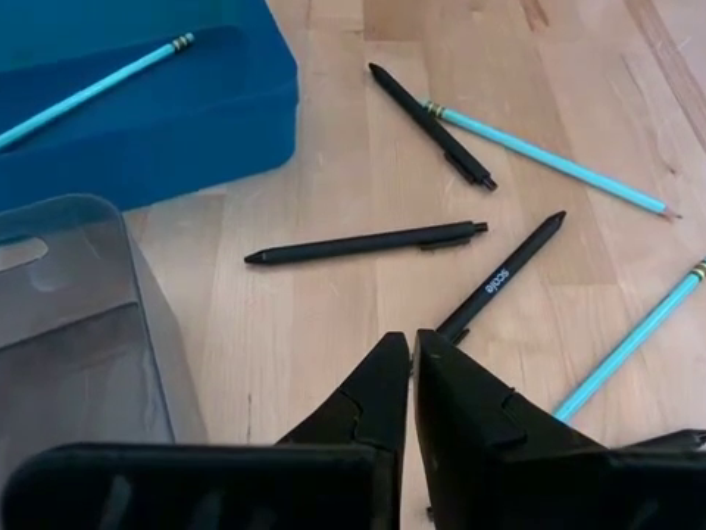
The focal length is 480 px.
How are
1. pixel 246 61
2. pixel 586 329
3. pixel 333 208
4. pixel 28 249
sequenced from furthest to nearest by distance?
1. pixel 246 61
2. pixel 333 208
3. pixel 586 329
4. pixel 28 249

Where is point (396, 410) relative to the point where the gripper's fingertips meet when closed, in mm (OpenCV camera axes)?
(-7, 0, -42)

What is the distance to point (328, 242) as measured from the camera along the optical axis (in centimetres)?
28.3

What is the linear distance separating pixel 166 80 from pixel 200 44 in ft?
0.153

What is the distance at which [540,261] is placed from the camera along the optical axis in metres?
0.281

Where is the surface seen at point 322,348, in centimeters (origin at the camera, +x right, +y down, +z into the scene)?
(-1.6, 4.4, 25.4)

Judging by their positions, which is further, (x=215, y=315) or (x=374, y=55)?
(x=374, y=55)

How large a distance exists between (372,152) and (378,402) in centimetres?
27.6

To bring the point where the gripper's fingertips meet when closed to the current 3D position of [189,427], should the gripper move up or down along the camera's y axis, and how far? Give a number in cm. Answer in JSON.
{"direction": "down", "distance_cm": 5.7}

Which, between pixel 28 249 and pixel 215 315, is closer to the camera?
pixel 28 249

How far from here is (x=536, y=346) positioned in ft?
0.830

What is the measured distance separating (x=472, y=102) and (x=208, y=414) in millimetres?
278

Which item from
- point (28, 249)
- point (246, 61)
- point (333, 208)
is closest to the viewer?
point (28, 249)

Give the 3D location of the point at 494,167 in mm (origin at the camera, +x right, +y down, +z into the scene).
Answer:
(96, -66, 319)

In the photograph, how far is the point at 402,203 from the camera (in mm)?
304

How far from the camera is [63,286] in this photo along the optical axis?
0.793ft

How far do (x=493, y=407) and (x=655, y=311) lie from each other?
0.242 metres

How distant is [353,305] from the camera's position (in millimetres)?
267

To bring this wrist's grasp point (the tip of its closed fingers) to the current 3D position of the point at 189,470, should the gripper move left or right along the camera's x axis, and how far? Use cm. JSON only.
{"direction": "left", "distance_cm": 2.5}

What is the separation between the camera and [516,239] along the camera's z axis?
0.947 feet

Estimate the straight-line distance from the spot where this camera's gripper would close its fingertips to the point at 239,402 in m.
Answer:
0.156

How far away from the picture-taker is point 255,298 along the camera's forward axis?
0.886ft

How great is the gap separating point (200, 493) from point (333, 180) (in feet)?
0.947

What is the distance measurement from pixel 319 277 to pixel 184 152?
0.351ft

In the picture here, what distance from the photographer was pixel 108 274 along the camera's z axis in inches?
9.60

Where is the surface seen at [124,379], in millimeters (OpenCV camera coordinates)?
(-117, 58, 246)
